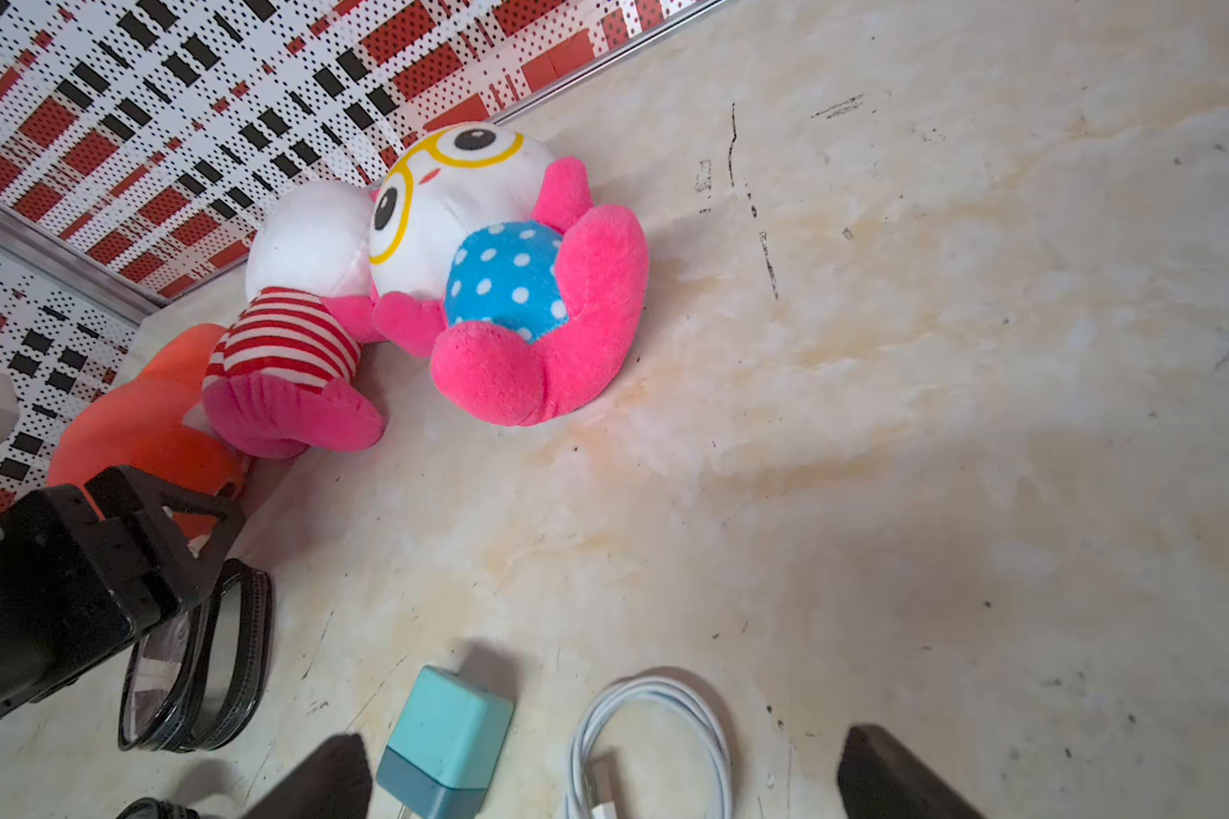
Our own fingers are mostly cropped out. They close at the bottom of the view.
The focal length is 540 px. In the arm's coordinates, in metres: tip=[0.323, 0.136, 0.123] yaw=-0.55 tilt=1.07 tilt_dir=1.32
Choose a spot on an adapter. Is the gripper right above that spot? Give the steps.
Adapter: at (443, 763)
Where the gripper would land: (757, 797)
Error right in the image ~ -0.114 m
Error up in the image ~ 0.010 m
Image right, in the arm's axes = (cos(yaw), sin(yaw)) = (cos(-0.55), sin(-0.55)) = (0.853, -0.523)
Image up, in the arm's axes = (-sin(yaw), cos(yaw)) = (0.523, 0.853)
Move = error right * image right + error up * image up = -0.114 * (0.853, -0.523) + 0.010 * (0.523, 0.853) = (-0.092, 0.068) m
New position = tip + move = (0.323, 0.136) + (-0.092, 0.068) = (0.231, 0.204) m
Length of the move = sqrt((-0.092)**2 + 0.068**2) = 0.114 m
Lined up (within 0.02 m)? 0.114 >= 0.02, so no
